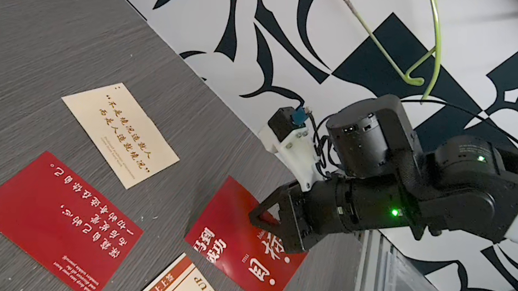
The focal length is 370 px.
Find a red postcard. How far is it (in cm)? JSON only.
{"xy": [54, 216], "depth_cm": 39.8}
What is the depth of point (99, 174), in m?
0.459
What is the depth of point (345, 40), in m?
0.636
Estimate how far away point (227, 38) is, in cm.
71.7
